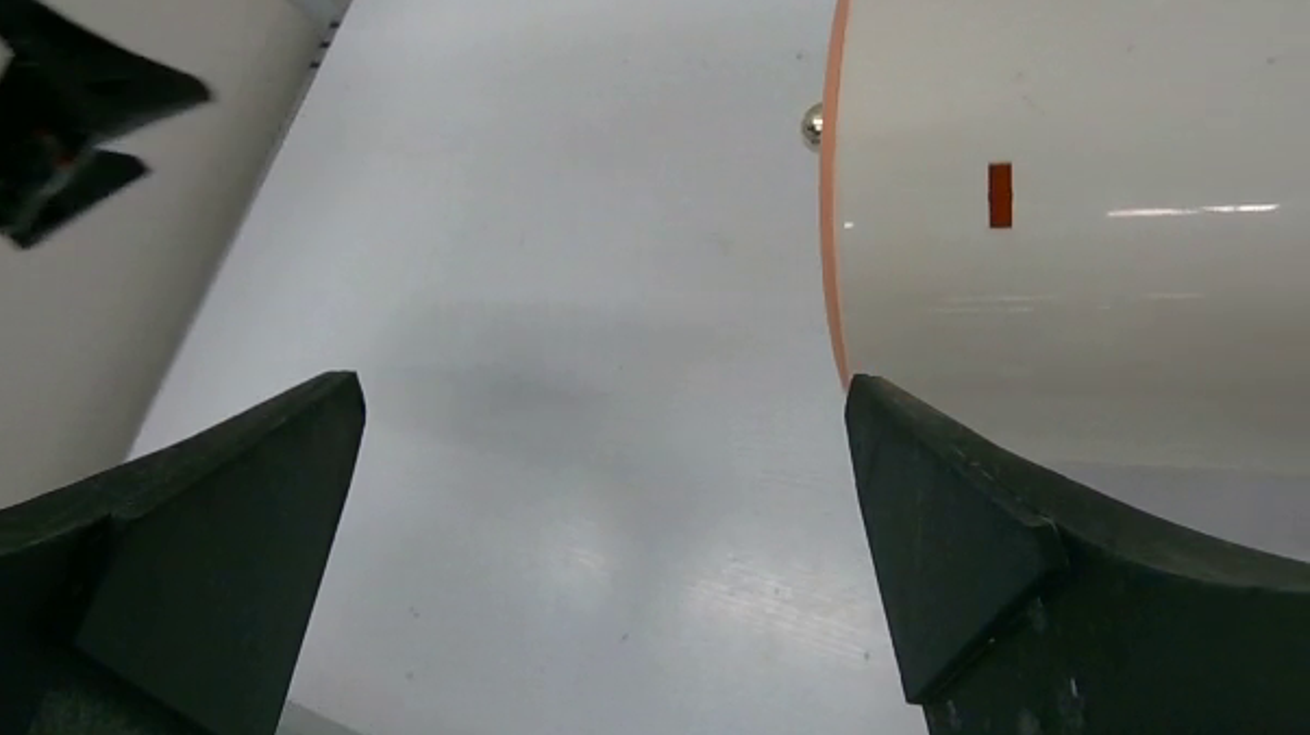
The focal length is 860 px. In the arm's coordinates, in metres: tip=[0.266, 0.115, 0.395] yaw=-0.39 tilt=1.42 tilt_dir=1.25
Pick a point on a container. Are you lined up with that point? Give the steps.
Container: pixel (1069, 183)
Spot straight below the gripper: (947, 657)
Error right in the image ≈ 0.095 m
Error up in the image ≈ 0.110 m
Image right, in the arm's axes = (cos(yaw), sin(yaw)) = (cos(-0.39), sin(-0.39)) = (0.925, -0.380)
Image up, in the arm's axes = (-sin(yaw), cos(yaw)) = (0.380, 0.925)
Move = error right × image right + error up × image up = 0.095 × (0.925, -0.380) + 0.110 × (0.380, 0.925) = (0.130, 0.066) m
Goal = tip + move = (0.266, 0.115) + (0.130, 0.066) = (0.396, 0.181) m
Distance to move = √(0.130² + 0.066²) = 0.146 m
Lined up (within 0.02 m)? 0.146 ≥ 0.02, so no
